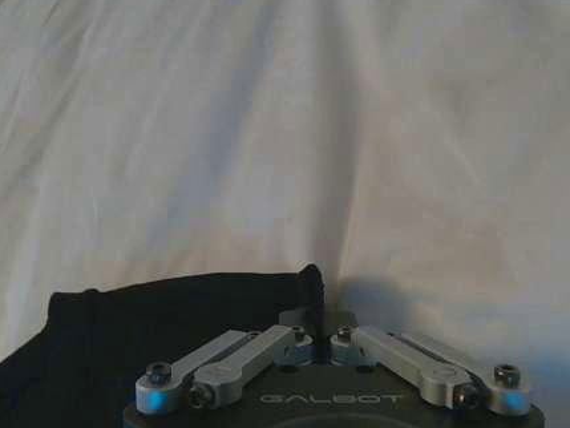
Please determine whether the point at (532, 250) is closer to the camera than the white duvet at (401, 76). yes
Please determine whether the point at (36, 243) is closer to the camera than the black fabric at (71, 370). no
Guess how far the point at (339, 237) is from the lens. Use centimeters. 23.1
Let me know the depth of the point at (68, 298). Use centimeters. 29.1
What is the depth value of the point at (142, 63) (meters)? 0.438
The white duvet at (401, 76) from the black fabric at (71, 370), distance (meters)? 0.224
